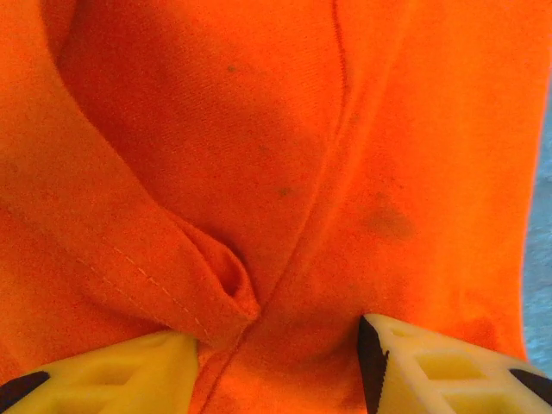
Depth estimate for pixel (240, 41), please. Tell me briefly.
About 8 cm from the camera.

Depth estimate for pixel (310, 73), please. Tell me briefly.
About 8 cm from the camera.

Depth estimate for pixel (253, 65), please. Tell me briefly.
About 8 cm from the camera.

Depth estimate for pixel (390, 27), please. Tell me briefly.
About 9 cm from the camera.

Depth estimate for pixel (549, 141), please. Tell me briefly.
About 12 cm from the camera.

Depth estimate for pixel (16, 19), please. Tell me briefly.
About 7 cm from the camera.

Tell me how far into the scene pixel (262, 59) sits, measured from the camera. Answer in a sentence.
That's 8 cm.

